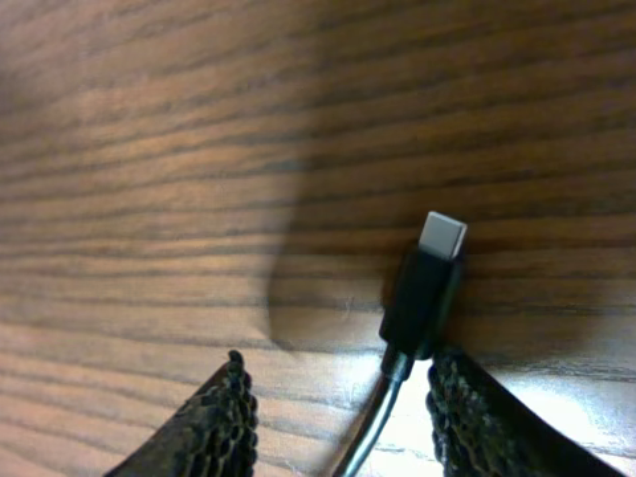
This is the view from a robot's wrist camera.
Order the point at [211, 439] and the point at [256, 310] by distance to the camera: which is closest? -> The point at [211, 439]
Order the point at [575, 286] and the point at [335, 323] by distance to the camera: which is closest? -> The point at [575, 286]
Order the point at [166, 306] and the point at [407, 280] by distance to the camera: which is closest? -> The point at [407, 280]
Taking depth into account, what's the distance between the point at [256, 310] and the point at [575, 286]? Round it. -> Approx. 7 cm
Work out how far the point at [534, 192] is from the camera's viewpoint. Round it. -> Approx. 8 cm
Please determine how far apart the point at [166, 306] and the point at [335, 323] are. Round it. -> Approx. 5 cm
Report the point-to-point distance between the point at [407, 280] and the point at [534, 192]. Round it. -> Approx. 3 cm
